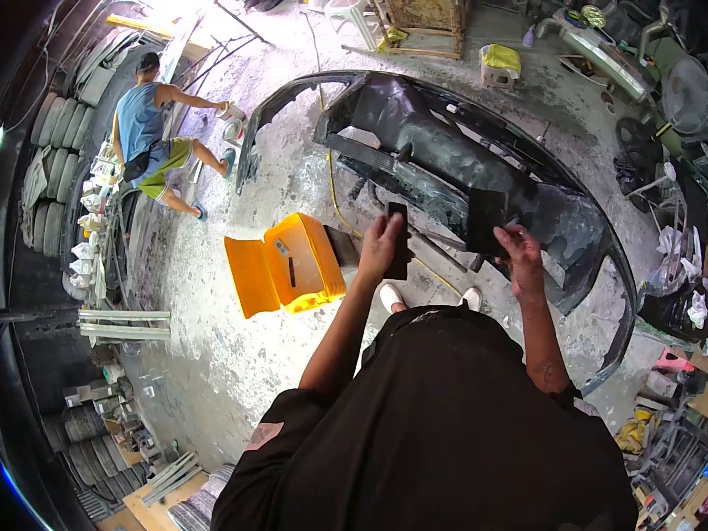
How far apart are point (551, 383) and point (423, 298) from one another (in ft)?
3.66

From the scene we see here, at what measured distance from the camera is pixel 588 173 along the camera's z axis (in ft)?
3.62

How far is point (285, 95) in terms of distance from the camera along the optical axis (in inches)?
38.06

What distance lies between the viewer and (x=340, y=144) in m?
0.73

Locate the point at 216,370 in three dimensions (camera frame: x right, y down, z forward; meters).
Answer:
(-1.273, 0.938, 2.119)

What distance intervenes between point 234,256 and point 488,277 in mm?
1226

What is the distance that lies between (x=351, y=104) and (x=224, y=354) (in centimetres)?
214.2

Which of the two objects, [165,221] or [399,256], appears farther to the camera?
[165,221]

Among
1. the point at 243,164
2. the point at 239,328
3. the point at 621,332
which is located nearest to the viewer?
the point at 621,332

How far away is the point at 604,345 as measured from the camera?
0.98 metres

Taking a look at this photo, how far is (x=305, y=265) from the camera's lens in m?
1.25

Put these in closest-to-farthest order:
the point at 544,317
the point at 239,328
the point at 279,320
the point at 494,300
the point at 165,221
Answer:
the point at 544,317
the point at 494,300
the point at 279,320
the point at 239,328
the point at 165,221

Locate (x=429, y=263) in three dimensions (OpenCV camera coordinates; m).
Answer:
(0.412, -0.012, 1.446)

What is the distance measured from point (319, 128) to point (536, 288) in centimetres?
69.7

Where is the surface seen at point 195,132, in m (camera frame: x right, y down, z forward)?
(-1.705, -1.412, 2.281)

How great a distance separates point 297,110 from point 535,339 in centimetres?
209.9

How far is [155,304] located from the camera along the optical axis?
2.67m

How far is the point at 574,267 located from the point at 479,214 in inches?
15.95

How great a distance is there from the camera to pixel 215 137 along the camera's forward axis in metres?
2.23

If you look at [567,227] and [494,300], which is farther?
[494,300]

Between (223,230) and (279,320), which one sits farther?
(223,230)

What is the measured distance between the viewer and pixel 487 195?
412mm

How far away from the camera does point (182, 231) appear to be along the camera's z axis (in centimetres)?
230.9
